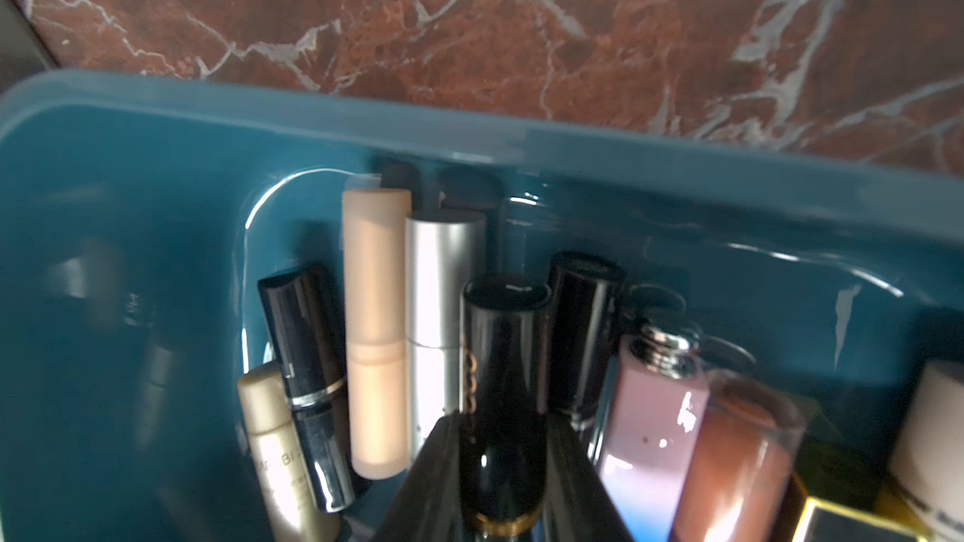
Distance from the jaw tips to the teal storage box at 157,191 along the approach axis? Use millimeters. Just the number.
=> 37
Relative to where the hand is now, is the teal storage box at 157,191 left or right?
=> left
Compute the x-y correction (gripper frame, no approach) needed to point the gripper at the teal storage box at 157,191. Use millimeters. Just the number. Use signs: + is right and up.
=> [-99, 45]
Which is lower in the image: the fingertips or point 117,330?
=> the fingertips
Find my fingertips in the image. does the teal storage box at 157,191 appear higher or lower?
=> higher
